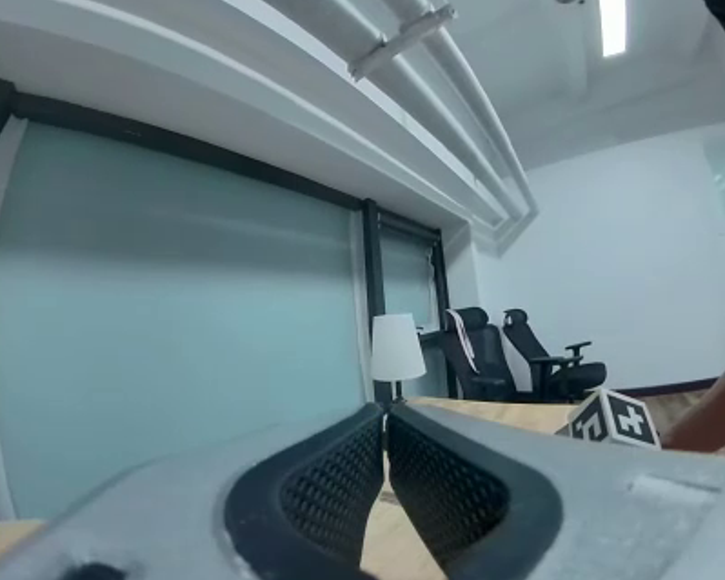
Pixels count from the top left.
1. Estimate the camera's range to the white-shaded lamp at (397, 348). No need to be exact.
About 29 in
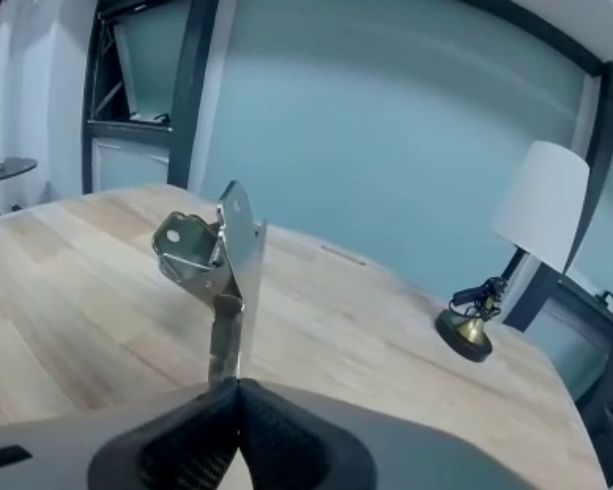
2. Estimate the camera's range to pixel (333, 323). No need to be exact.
About 14 in
